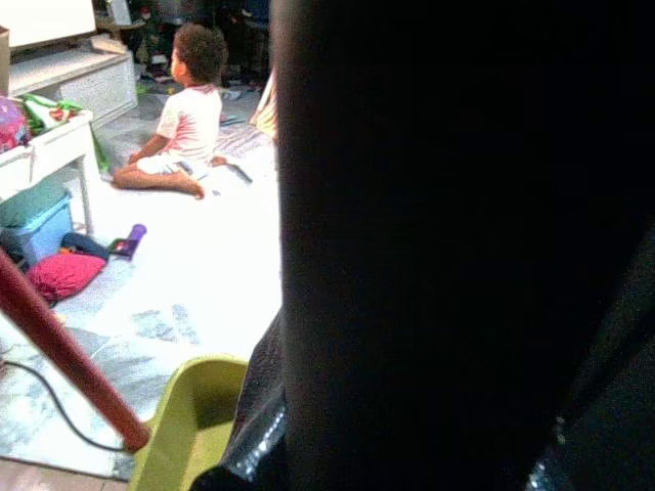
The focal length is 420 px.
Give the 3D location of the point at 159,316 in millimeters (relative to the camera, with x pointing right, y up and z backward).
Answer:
(-436, -198, -1064)

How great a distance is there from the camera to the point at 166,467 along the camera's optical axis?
0.474 meters

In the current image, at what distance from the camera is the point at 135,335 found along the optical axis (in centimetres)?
100.7

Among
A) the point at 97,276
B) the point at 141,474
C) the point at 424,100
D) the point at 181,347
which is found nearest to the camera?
the point at 424,100

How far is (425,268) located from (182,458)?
0.572 metres

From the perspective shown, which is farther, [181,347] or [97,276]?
[97,276]

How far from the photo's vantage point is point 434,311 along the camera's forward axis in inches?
2.39

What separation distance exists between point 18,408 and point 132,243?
0.538 m

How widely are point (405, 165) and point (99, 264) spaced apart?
1.263 m

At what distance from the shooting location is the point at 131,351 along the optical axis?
3.179 ft

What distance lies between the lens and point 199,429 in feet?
1.868

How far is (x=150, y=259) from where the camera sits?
123.3 cm

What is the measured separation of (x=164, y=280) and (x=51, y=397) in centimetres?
39.1

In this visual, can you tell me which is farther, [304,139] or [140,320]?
[140,320]

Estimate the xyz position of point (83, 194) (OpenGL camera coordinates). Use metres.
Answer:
(-0.679, 0.124, -1.143)

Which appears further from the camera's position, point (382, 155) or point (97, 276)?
point (97, 276)

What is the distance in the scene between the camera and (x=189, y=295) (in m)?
1.137

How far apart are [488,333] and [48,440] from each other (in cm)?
99.6

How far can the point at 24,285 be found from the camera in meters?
0.286

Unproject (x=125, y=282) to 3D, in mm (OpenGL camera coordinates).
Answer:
(-562, -119, -1143)

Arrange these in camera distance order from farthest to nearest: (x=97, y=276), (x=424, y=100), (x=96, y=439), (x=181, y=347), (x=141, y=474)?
(x=97, y=276) > (x=181, y=347) > (x=96, y=439) > (x=141, y=474) > (x=424, y=100)

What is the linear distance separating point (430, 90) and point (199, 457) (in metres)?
0.616

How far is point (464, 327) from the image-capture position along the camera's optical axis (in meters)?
0.060
